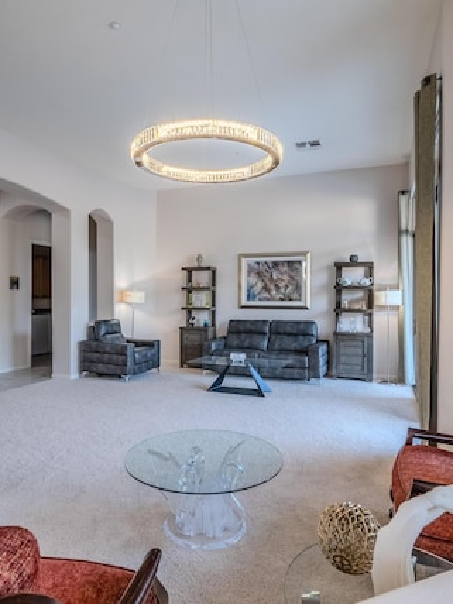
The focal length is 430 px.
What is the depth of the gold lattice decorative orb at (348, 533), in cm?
139.0
